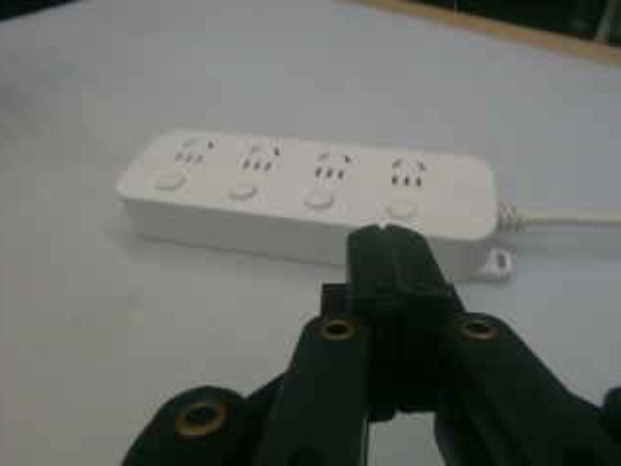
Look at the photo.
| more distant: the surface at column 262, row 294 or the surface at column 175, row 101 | the surface at column 175, row 101 |
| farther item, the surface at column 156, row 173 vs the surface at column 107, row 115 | the surface at column 107, row 115 |
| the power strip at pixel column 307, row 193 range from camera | 0.22 m |
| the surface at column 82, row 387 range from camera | 0.18 m |
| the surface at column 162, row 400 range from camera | 0.18 m |
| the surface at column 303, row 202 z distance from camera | 0.21 m |
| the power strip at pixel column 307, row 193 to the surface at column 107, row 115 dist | 0.23 m |
